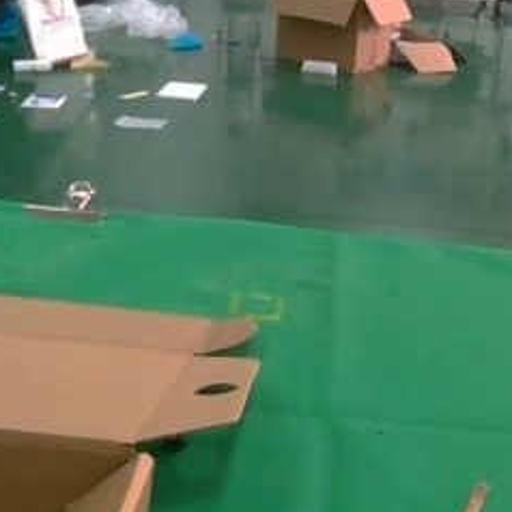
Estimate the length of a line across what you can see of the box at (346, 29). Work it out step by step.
Physical size ≈ 53.5 cm
Opposite edges: (278, 22), (390, 34)
Apparent size = sqrt((390 - 278)^2 + (34 - 22)^2) = 113 px
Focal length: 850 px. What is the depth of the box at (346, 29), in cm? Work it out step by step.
Depth = focal length * physical size / apparent size = 850 * 53.5 / 113 = 402.4 cm
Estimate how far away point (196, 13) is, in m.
4.704
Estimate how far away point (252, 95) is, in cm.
353.9
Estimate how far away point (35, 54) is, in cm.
367.5
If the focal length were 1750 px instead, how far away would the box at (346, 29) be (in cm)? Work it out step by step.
Depth = focal length * physical size / apparent size = 1750 * 53.5 / 113 = 828.5 cm
